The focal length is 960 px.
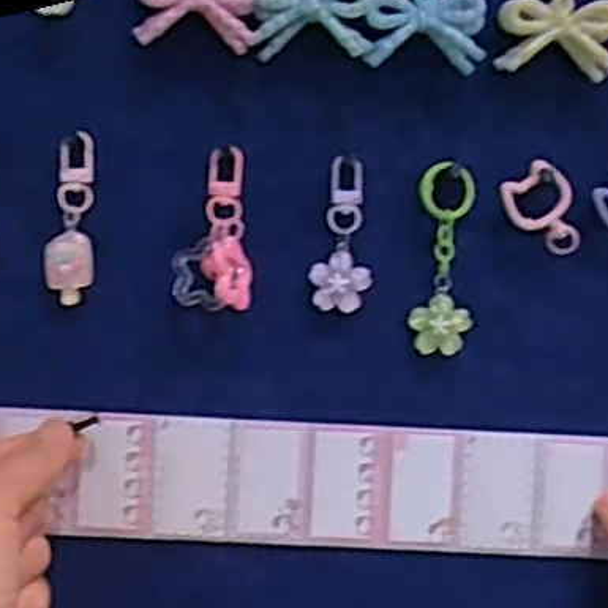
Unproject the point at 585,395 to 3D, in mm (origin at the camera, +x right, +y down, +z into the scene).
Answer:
(120, 39, 412)

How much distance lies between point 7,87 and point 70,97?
0.03m

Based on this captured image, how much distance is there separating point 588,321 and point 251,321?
0.14m

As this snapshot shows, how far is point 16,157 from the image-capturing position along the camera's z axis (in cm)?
38.3

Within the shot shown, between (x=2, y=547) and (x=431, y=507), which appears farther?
(x=431, y=507)

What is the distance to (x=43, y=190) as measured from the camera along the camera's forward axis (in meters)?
0.38

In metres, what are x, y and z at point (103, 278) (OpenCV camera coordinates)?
(-0.082, -0.010, 0.391)

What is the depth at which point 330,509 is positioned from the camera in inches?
15.84

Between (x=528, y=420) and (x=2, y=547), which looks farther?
(x=528, y=420)

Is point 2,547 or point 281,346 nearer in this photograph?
point 2,547

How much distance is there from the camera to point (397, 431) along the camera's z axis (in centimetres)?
40.4

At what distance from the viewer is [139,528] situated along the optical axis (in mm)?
396

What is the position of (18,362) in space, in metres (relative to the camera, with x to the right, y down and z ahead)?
(-0.117, 0.024, 0.391)

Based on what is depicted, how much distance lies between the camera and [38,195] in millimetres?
384

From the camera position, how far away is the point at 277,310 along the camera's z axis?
39.7 centimetres

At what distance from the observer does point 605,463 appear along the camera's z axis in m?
0.41

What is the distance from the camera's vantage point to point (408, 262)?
39.6 cm

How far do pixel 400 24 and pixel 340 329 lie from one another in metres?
0.13

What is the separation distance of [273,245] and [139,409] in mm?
88

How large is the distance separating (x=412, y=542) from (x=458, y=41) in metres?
0.21

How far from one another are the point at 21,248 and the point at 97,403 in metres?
0.07
